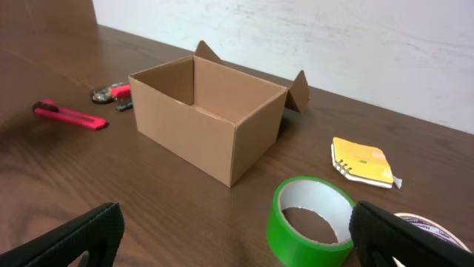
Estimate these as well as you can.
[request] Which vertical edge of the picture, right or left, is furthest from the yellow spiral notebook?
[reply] Left
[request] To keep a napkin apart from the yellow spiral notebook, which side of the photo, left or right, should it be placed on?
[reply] Left
